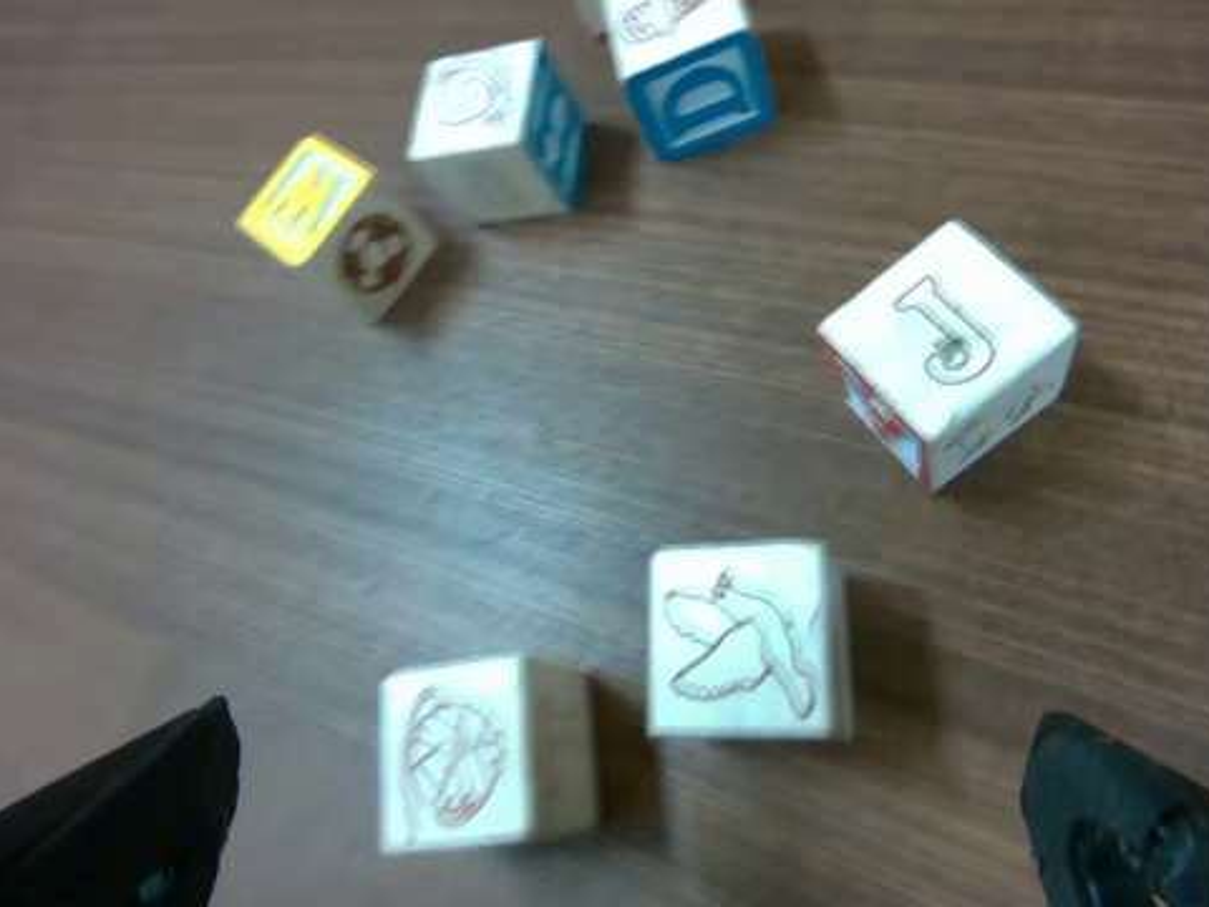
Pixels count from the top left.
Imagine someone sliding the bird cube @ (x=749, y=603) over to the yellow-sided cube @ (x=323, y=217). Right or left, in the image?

Left.

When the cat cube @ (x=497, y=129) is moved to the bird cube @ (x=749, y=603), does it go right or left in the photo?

Right.

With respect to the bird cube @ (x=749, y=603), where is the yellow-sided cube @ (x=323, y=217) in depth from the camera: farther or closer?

Farther.

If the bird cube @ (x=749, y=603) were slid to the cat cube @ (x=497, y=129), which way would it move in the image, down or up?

Up.

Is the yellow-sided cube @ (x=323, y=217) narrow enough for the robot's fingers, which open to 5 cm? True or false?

True.

